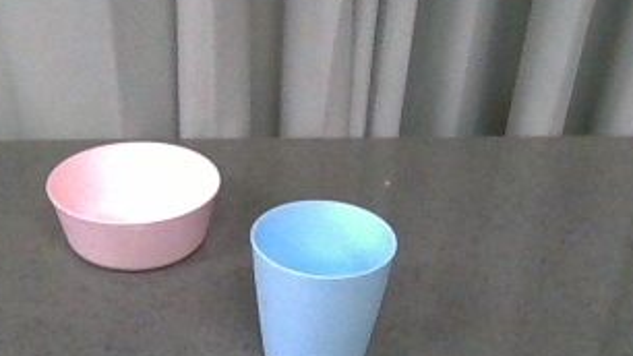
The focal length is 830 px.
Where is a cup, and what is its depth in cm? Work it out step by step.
Position in the image: (321, 255)
Endpoints: (257, 292), (383, 292)
Size in pixels = 383 - 257 = 126 px
Physical size ≈ 6.6 cm
Depth = focal length × physical size / size in pixels = 830 × 6.6 / 126 = 43.5 cm
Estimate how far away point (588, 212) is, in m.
0.634
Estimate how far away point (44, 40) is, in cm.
69.5
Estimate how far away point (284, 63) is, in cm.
71.4
